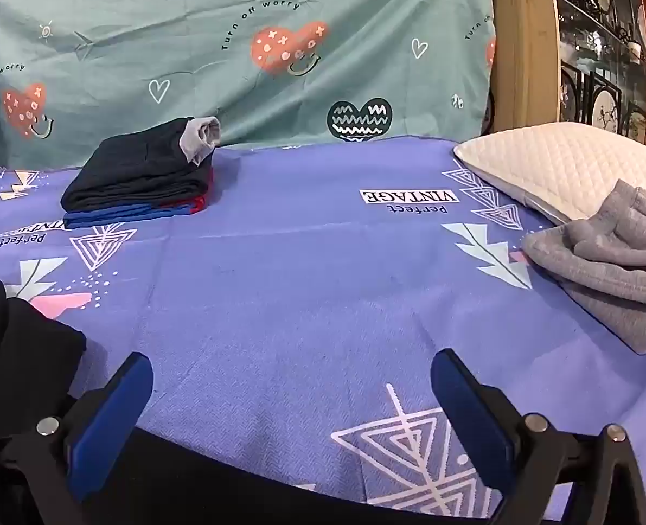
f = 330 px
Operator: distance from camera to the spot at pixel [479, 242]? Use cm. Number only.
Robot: 42.6
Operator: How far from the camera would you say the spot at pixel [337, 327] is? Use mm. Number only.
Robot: 279
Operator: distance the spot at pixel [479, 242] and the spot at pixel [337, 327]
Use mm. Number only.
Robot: 266
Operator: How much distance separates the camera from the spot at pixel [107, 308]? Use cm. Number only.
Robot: 28.1
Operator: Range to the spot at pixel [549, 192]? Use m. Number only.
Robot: 0.420
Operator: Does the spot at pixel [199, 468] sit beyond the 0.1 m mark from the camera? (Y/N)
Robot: Y
